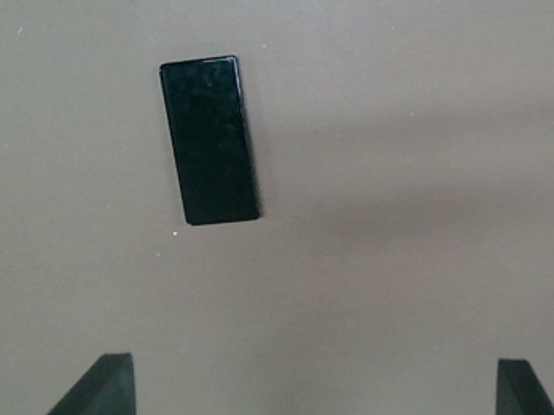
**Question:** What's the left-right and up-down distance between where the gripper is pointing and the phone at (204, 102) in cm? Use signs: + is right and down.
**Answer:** -13.1, -5.5

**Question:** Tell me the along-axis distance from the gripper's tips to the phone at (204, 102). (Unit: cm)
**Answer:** 41.5

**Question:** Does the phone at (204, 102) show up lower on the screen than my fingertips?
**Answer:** no

